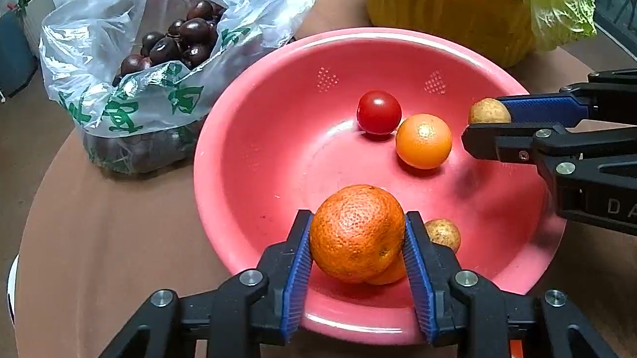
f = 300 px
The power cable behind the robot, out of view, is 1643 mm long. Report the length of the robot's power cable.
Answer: 1643 mm
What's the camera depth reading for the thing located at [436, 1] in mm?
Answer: 225mm.
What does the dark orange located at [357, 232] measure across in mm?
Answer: 34mm.
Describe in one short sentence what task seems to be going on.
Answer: Robot grippers seem to be moving fruit into or out of a basin.
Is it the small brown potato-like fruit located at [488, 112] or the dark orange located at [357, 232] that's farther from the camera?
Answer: The small brown potato-like fruit.
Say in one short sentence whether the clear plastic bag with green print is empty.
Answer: No, the bag has dark brown, rounded items in it.
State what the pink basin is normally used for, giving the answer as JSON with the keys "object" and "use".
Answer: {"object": "pink basin", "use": "holding or washing things"}
